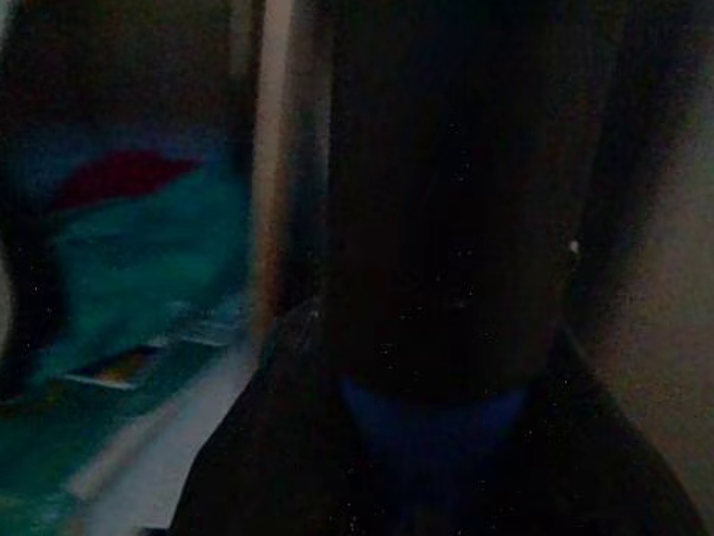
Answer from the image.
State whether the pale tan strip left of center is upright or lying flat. Roughly upright
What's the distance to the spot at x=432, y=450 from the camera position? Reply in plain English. Close to 0.063 m.
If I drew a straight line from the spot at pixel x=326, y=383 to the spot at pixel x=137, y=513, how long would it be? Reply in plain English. That's roughly 0.397 m.
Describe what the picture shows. A very dark, blurry view shows a large black shape with a blue patch near its bottom, a pale tan strip beside it, and a teal area with a dark red patch on the left.
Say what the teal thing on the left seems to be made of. It looks like it may be fabric, though the photo is too dark and blurry to be certain.
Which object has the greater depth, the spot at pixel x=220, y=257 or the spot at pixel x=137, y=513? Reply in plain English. I think the spot at pixel x=220, y=257.
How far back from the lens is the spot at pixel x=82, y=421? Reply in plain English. Depth: 0.428 m.
